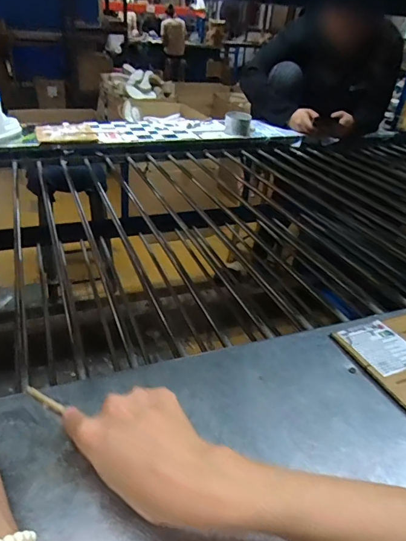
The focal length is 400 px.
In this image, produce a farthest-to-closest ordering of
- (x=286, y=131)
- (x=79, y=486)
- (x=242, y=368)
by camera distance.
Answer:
(x=286, y=131) > (x=242, y=368) > (x=79, y=486)

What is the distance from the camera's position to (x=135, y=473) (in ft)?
0.831

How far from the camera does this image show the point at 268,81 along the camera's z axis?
1540 mm

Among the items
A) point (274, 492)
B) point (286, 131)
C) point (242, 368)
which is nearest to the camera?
point (274, 492)

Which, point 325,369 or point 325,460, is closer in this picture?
point 325,460

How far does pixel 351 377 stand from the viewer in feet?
1.460

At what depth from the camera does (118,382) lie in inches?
16.12

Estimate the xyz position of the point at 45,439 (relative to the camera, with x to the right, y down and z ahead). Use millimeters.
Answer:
(-139, 149, 344)

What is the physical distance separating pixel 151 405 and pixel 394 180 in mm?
1213

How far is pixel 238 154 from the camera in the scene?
134.9 centimetres

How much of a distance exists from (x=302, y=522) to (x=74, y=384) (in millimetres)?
258

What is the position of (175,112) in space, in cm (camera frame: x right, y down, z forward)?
(-18.4, -105.1, 267.3)

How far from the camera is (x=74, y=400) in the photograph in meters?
0.382

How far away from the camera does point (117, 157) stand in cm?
121.9

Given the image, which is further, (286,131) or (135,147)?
(286,131)

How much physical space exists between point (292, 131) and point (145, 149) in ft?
1.867

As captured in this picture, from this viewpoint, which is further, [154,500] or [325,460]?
[325,460]

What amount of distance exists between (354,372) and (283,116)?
131.6cm

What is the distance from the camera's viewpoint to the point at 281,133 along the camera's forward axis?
1.467 metres

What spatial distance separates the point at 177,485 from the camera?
24.5 centimetres

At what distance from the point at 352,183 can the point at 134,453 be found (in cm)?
114.2

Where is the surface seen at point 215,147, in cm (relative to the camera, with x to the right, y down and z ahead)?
(4.0, -40.6, 133.4)

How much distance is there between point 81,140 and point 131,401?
41.65 inches
